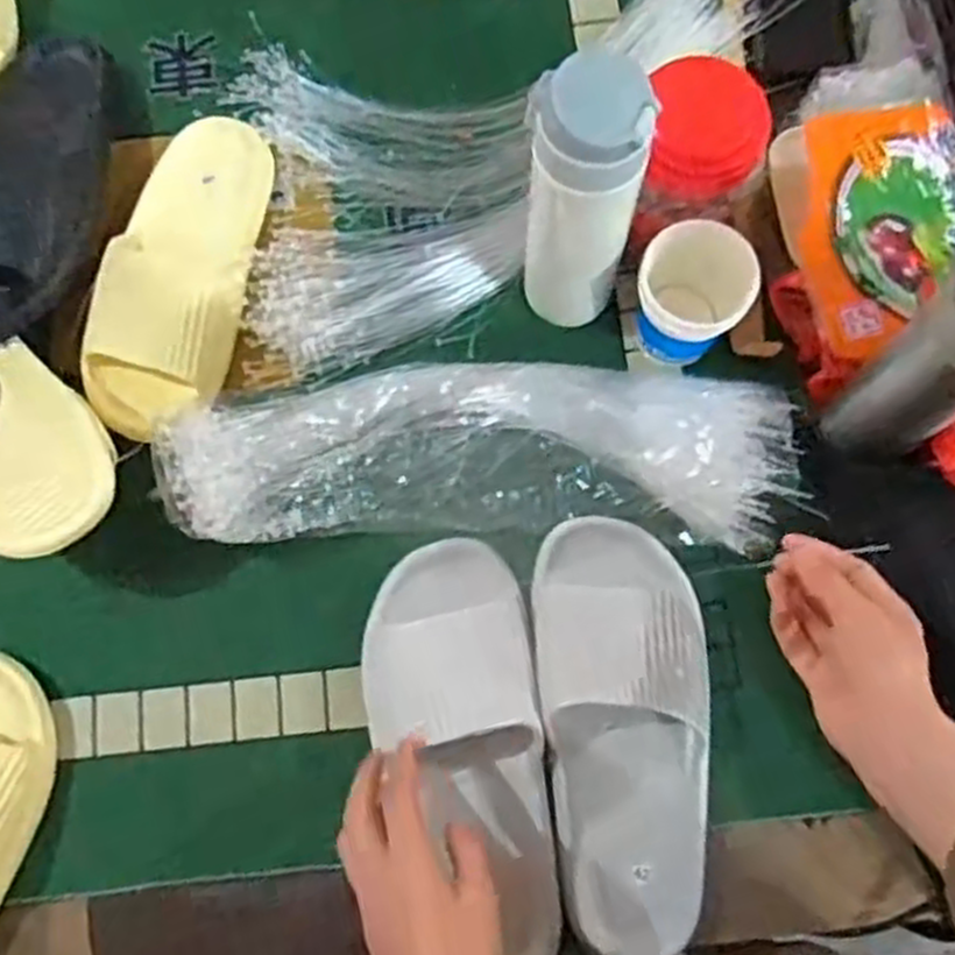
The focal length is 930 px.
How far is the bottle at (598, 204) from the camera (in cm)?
56.8
